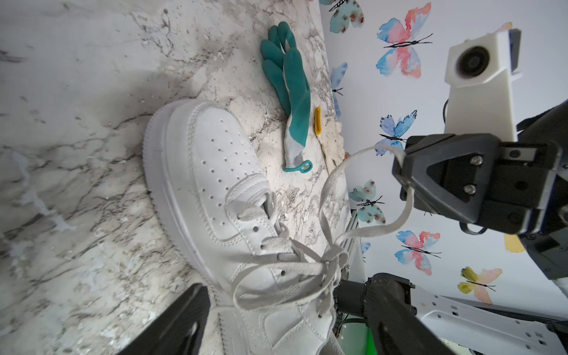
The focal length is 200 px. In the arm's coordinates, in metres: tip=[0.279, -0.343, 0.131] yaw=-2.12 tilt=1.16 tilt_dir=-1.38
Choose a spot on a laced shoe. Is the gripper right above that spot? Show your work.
Laced shoe: pixel (209, 172)
Going straight down, the gripper lands at: (156, 267)
Error right in the image ≈ -0.003 m
Error up in the image ≈ 0.062 m
Image right, in the arm's axes = (cos(yaw), sin(yaw)) = (cos(-2.12), sin(-2.12)) = (-0.522, -0.853)
Image up, in the arm's axes = (-sin(yaw), cos(yaw)) = (0.853, -0.522)
Move = error right × image right + error up × image up = -0.003 × (-0.522, -0.853) + 0.062 × (0.853, -0.522) = (0.054, -0.030) m
Goal = tip + move = (0.279, -0.343) + (0.054, -0.030) = (0.333, -0.373) m
Distance to move = √(0.054² + (-0.030)²) = 0.062 m
Lined up (within 0.02 m)? 0.062 ≥ 0.02, so no
